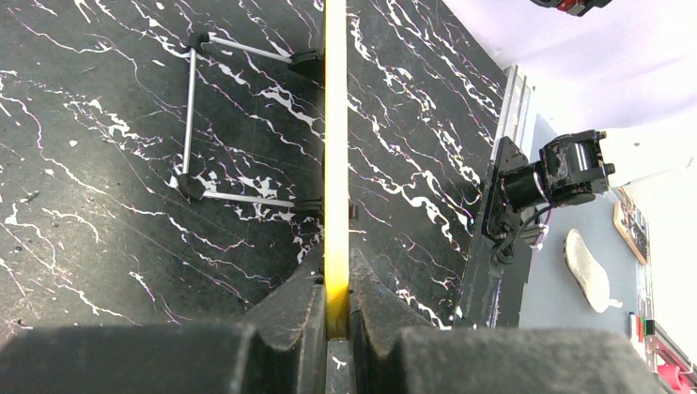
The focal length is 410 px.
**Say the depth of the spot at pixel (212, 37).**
383 millimetres

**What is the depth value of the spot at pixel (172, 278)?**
303 millimetres

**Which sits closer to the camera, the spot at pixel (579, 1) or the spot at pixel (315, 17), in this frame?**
the spot at pixel (579, 1)

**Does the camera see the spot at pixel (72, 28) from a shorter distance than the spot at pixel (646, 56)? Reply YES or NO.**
YES

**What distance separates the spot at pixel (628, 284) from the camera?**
836 millimetres

